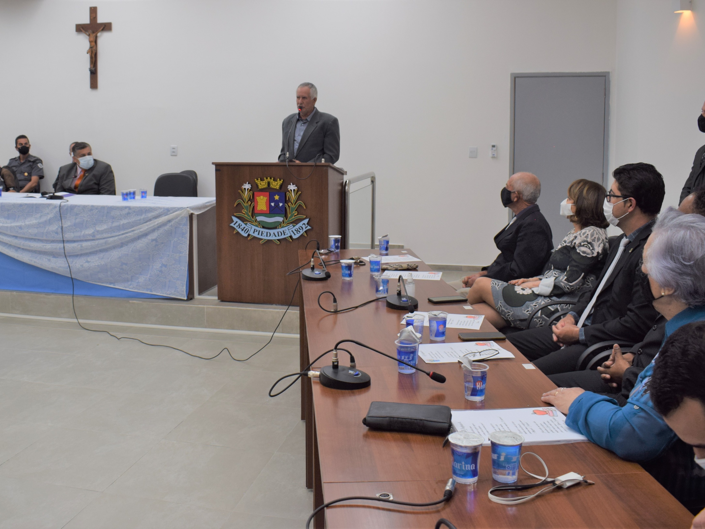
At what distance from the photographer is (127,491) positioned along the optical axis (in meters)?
2.32

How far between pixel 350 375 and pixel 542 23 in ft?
19.6

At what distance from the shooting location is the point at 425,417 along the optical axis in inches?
53.8

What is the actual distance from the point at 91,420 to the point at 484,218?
4.91m

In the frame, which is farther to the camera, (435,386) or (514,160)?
(514,160)

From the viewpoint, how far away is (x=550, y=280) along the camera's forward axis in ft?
10.2

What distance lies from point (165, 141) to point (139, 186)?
63 centimetres

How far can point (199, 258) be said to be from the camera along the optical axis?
471 centimetres

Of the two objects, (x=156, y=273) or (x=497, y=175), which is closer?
(x=156, y=273)

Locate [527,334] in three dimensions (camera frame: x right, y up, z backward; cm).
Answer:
(82, -33, -293)

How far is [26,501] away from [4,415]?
3.12ft

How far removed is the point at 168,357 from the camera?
12.9ft

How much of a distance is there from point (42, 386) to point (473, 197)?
15.8 feet

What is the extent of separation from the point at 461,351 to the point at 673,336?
82 centimetres

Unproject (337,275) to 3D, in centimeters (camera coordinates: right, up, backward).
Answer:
(-8, -6, -313)

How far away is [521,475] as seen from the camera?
1192 millimetres

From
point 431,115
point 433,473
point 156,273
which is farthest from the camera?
point 431,115

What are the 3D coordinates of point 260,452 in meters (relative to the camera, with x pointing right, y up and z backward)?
(-0.41, -0.83, -2.68)

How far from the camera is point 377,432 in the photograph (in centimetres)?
137

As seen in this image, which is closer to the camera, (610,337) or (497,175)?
(610,337)

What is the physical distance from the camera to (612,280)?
2.63 m

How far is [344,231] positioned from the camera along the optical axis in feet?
16.0

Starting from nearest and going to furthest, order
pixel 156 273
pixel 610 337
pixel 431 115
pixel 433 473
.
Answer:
pixel 433 473 → pixel 610 337 → pixel 156 273 → pixel 431 115
